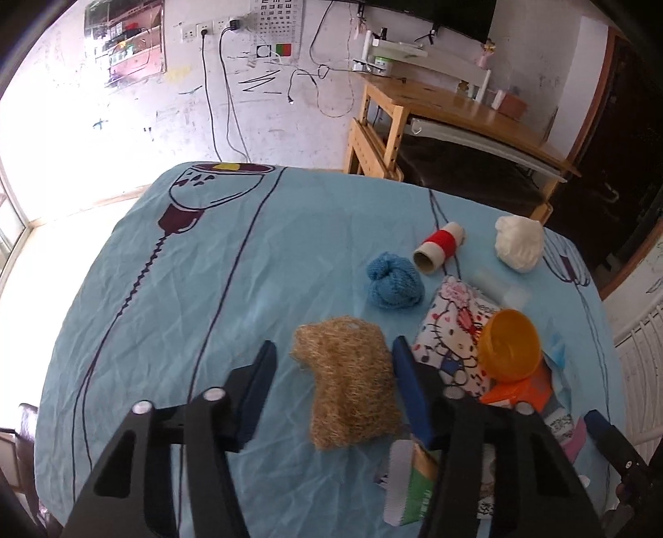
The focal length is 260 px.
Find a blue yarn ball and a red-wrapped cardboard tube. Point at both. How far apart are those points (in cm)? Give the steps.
Blue yarn ball: pixel (394, 281), depth ~ 14.8 cm
Red-wrapped cardboard tube: pixel (439, 246), depth ~ 17.7 cm
Offset in the image plane ~ 5.1 cm
Depth offset = 17.7 - 14.8 = 2.9 cm
Distance = sqrt(offset in the image plane**2 + depth offset**2) = sqrt(5.1**2 + 2.9**2) = 5.9 cm
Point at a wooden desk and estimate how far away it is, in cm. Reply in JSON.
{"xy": [455, 111], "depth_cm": 64.7}
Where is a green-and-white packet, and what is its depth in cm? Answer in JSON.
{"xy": [407, 493], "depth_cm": 6.9}
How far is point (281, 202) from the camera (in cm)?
21.2
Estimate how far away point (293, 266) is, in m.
0.175
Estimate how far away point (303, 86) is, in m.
1.008
